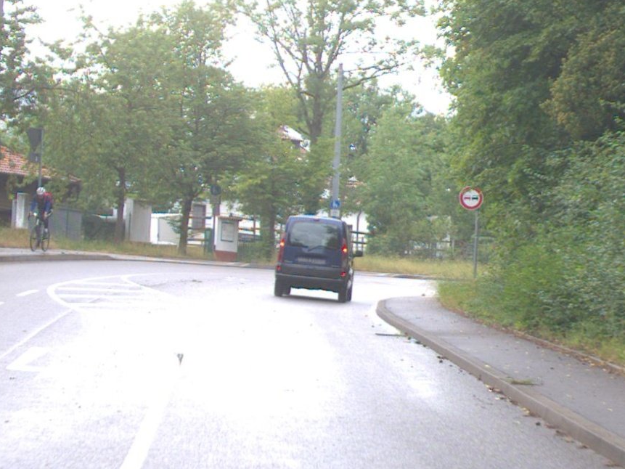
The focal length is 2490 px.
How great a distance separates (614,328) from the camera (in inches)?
1176

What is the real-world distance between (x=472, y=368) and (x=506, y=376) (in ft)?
5.24

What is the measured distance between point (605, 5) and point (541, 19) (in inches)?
83.0

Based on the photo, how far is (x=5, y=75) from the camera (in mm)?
65893

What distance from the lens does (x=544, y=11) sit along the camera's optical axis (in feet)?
128

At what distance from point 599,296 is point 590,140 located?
7716mm

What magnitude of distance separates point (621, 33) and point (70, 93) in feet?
131

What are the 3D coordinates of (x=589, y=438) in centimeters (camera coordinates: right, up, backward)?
(203, -149, -1814)

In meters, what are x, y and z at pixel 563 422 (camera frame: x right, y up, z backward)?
(1.97, -1.47, -19.41)

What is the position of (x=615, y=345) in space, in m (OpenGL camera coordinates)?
(3.43, -1.25, -27.97)

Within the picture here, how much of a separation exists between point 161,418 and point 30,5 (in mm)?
57891

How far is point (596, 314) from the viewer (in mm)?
31816

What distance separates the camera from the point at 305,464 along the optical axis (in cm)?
1534

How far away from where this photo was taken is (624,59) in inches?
1431

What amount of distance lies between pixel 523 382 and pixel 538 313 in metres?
12.8

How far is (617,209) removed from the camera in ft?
115

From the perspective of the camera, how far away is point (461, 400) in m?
21.8

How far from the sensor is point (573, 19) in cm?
3859
